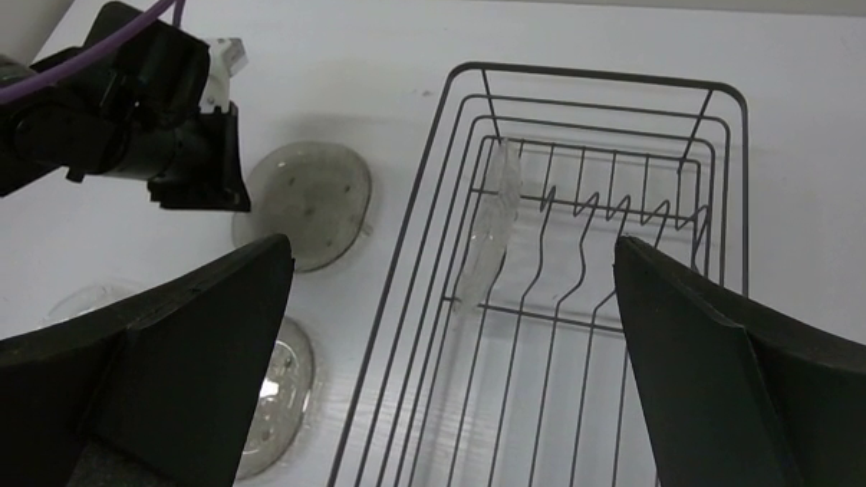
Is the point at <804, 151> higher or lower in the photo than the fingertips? higher
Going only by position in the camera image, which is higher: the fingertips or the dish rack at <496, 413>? the fingertips
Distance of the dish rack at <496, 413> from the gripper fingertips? 36.2 centimeters
